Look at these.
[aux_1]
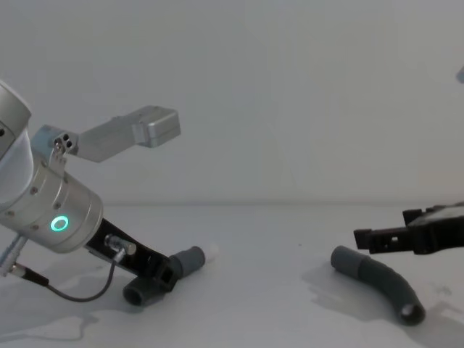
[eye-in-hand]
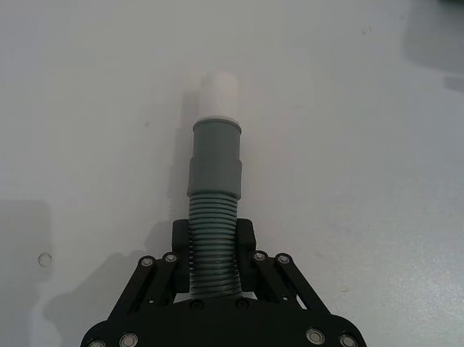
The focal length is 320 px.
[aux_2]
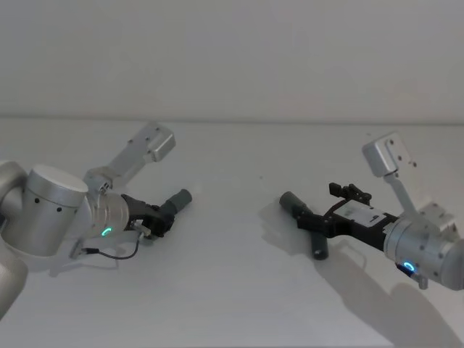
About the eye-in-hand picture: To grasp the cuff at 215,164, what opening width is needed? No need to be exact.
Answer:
Around 2 centimeters, I'd say.
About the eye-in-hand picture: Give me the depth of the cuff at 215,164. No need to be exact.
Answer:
The depth is 16 centimeters.
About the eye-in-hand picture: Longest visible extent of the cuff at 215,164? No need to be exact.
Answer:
3 centimeters or so.
